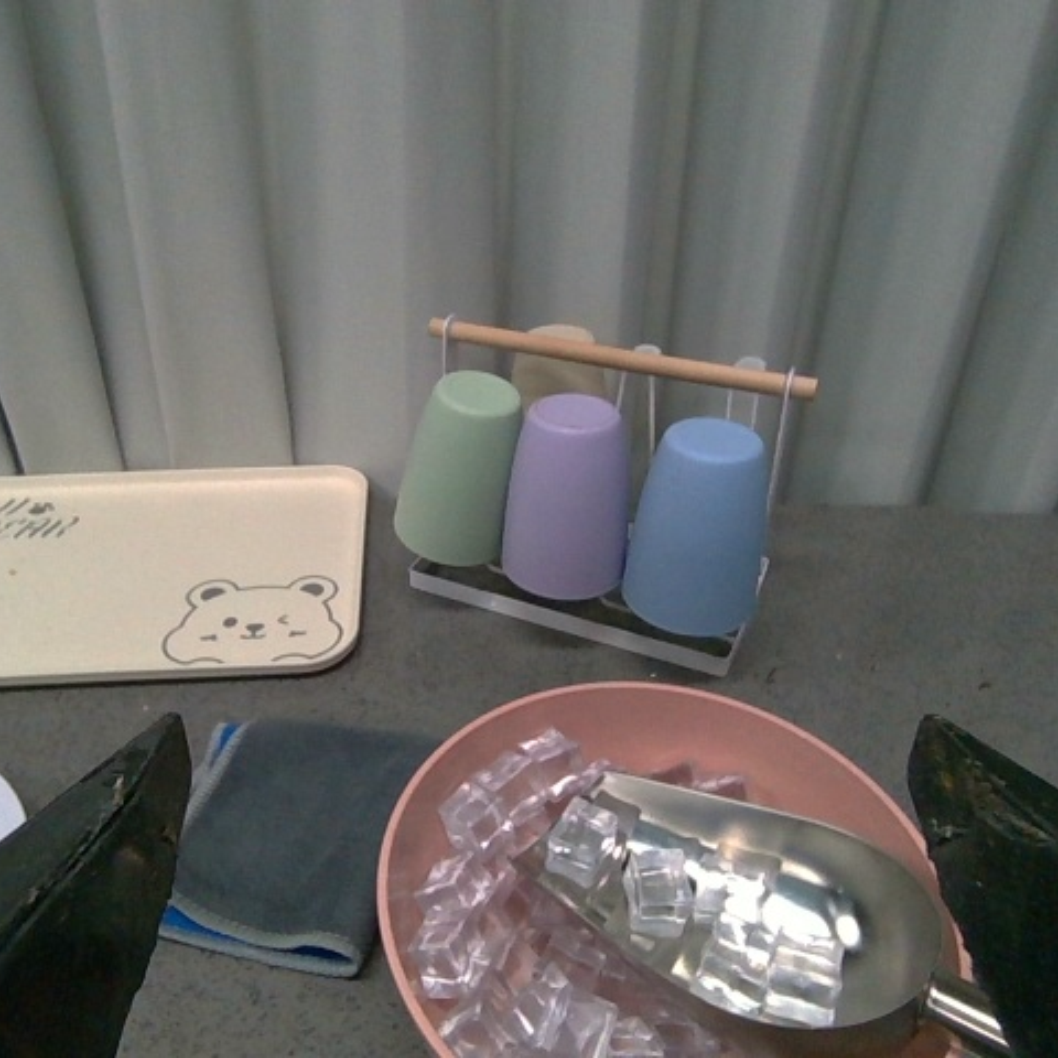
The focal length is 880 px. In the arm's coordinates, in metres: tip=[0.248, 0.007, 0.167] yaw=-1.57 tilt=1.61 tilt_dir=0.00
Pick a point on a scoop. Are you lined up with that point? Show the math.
Scoop: pixel (746, 907)
Spot straight below the gripper: below the image
Offset right in the image: about 0.088 m
Offset up in the image: about 0.136 m
Image right, in the arm's axes = (cos(yaw), sin(yaw)) = (cos(-1.57), sin(-1.57)) = (0.001, -1.000)
Image up, in the arm's axes = (-sin(yaw), cos(yaw)) = (1.000, 0.001)
Move = offset right * image right + offset up * image up = 0.088 * (0.001, -1.000) + 0.136 * (1.000, 0.001) = (0.136, -0.088) m
Target = tip + move = (0.248, 0.007) + (0.136, -0.088) = (0.384, -0.081) m
Length of the move = sqrt(0.136^2 + (-0.088)^2) = 0.162 m
Lined up (within 0.02 m)? 0.162 >= 0.02, so no
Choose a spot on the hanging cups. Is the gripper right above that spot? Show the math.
Hanging cups: pixel (567, 497)
Spot straight below the gripper: below the image
Offset right in the image: about 0.048 m
Offset up in the image: about 0.375 m
Image right, in the arm's axes = (cos(yaw), sin(yaw)) = (cos(-1.57), sin(-1.57)) = (0.001, -1.000)
Image up, in the arm's axes = (-sin(yaw), cos(yaw)) = (1.000, 0.001)
Move = offset right * image right + offset up * image up = 0.048 * (0.001, -1.000) + 0.375 * (1.000, 0.001) = (0.375, -0.048) m
Target = tip + move = (0.248, 0.007) + (0.375, -0.048) = (0.623, -0.041) m
Length of the move = sqrt(0.375^2 + (-0.048)^2) = 0.378 m
Lined up (within 0.02 m)? 0.378 >= 0.02, so no
